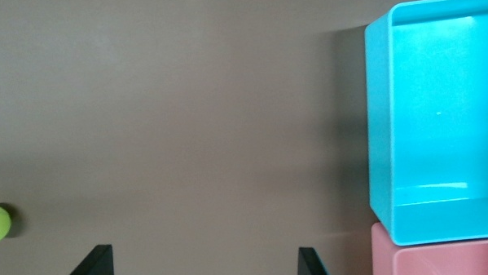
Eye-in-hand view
Say whether the blue bin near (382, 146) is left of the gripper. (Y/N)
Answer: N.
What is the depth value of the blue bin?
Answer: Approximately 43.7 centimetres.
wrist camera vertical offset from the tool axis to the blue bin
Answer: Up 1.8 centimetres.
